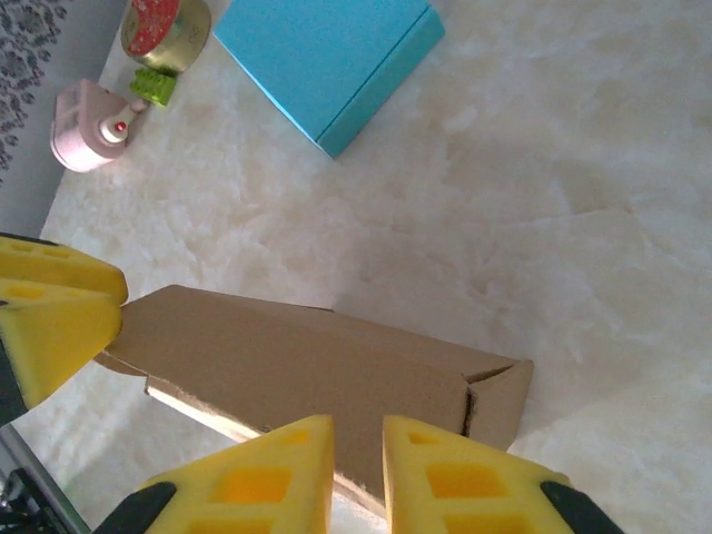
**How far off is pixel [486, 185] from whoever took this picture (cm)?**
30.2cm

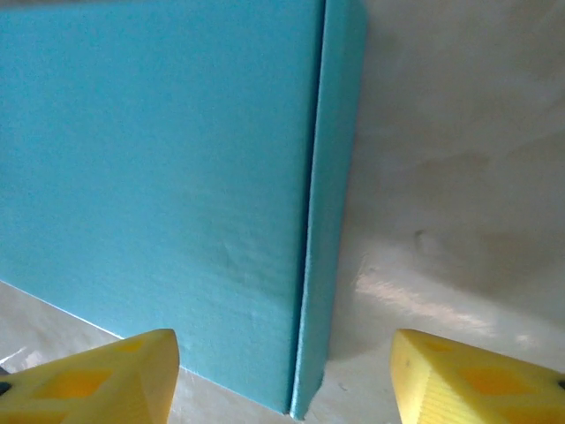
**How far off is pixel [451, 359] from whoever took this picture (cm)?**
7.2cm

